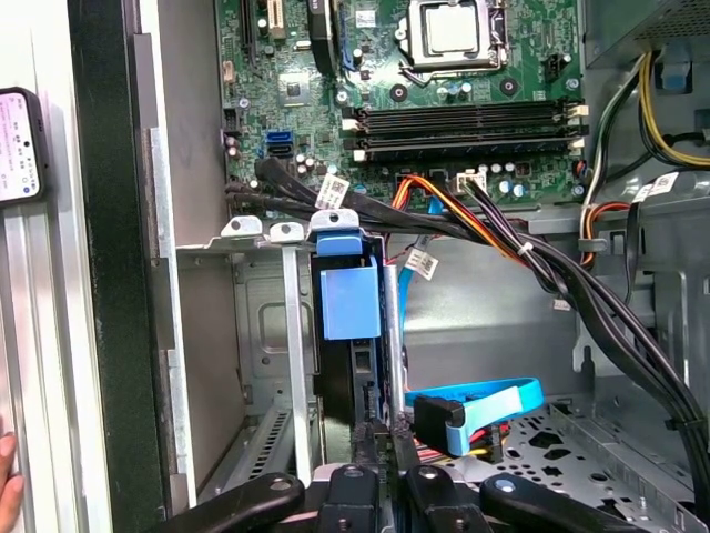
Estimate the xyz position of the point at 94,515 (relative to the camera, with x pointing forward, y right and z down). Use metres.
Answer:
(0.328, -0.195, 0.183)

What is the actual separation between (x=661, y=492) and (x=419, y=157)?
0.724 ft

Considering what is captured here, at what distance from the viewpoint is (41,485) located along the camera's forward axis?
326mm

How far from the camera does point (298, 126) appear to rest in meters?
0.298

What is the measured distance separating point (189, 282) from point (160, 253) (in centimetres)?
7.8

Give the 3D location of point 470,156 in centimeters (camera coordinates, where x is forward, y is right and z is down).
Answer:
(29.2, 7.8, -7.8)

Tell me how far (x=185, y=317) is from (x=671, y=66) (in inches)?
14.20

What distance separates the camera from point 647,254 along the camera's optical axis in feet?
0.792

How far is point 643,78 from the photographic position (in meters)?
0.282

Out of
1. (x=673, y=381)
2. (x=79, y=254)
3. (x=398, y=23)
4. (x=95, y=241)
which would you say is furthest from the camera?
(x=79, y=254)

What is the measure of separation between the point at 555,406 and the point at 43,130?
0.419 meters

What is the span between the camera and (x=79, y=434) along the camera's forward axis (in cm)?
32.7

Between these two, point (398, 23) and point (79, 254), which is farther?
point (79, 254)

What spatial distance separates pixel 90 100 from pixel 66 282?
228 mm

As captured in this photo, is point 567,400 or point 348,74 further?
point 567,400

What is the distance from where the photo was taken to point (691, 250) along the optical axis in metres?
0.210

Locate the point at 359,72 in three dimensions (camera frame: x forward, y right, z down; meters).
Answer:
(0.295, 0.004, -0.135)

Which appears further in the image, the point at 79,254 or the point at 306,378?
the point at 79,254

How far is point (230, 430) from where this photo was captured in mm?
265

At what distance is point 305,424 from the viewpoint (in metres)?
0.167

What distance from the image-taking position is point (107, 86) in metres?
0.142

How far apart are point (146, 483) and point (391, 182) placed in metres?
0.221

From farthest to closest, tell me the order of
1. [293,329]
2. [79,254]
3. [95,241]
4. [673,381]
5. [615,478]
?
1. [79,254]
2. [615,478]
3. [673,381]
4. [293,329]
5. [95,241]
